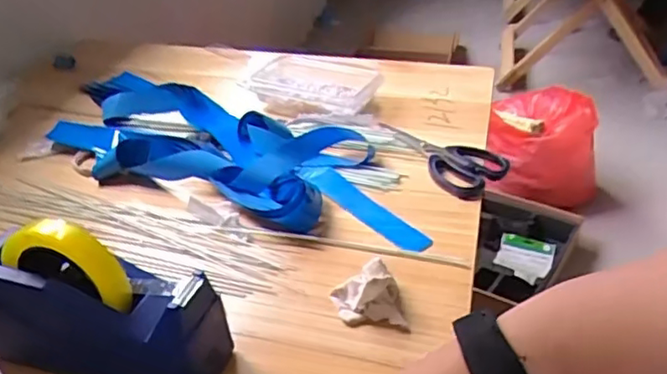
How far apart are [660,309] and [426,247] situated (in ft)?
1.267

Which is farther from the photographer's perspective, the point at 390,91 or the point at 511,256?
the point at 511,256

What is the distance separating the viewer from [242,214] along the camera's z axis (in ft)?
2.245

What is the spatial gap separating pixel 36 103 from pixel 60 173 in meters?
0.223

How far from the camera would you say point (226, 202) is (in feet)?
2.300

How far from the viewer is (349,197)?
2.374 ft

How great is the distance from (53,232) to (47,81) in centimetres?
63.4

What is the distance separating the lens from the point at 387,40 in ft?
8.638

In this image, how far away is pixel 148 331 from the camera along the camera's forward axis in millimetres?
464

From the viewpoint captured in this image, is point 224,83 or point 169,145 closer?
point 169,145

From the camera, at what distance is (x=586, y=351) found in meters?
0.269

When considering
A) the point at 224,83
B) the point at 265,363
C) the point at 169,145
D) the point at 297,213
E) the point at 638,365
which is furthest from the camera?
the point at 224,83

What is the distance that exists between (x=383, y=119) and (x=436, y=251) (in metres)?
0.275

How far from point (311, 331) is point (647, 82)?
5.523ft

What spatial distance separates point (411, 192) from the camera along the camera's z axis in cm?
72.7

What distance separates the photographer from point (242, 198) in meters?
0.718

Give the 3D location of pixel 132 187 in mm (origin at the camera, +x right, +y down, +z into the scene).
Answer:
(-246, 0, 761)

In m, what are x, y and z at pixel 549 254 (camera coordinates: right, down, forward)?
(0.472, 0.149, 1.344)

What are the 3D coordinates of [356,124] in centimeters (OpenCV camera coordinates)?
(3.2, -8.6, 84.6)

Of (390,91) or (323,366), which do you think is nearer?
(323,366)

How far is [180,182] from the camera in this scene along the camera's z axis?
75.2cm

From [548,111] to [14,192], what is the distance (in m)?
1.090

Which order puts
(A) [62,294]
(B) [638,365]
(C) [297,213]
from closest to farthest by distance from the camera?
(B) [638,365], (A) [62,294], (C) [297,213]
